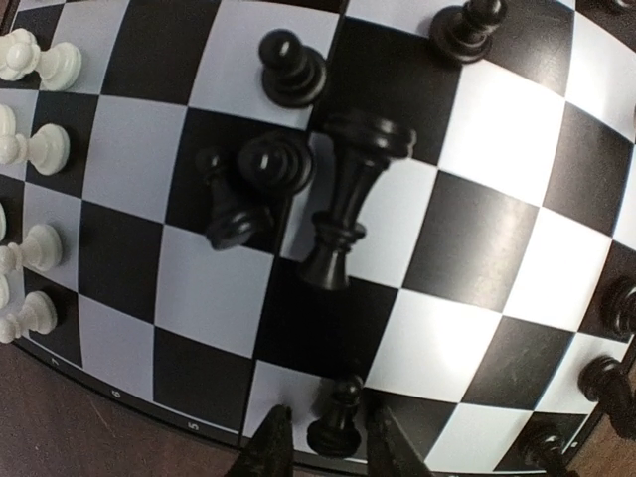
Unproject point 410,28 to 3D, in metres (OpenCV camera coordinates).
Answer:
(0.021, -0.054, 0.069)

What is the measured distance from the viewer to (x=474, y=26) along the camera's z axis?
5.4 centimetres

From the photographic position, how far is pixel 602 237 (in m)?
0.078

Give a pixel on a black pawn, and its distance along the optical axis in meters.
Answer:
(336, 422), 0.086 meters

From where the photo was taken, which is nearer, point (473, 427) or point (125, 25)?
point (125, 25)

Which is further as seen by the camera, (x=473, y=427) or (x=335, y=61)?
(x=473, y=427)

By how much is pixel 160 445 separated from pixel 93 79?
148 millimetres

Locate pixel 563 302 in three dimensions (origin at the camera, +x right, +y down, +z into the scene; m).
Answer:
(0.071, 0.016, 0.083)

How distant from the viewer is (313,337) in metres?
0.088

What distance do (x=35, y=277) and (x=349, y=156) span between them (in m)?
0.117

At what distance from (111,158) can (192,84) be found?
3.1 cm

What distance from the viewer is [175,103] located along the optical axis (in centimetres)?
7.6

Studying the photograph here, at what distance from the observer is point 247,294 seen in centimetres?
8.6

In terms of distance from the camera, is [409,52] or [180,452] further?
[180,452]

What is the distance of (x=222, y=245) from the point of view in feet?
0.231

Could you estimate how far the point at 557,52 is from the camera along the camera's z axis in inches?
2.64

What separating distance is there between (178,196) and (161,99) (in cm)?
2.7

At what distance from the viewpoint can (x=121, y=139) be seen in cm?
7.8
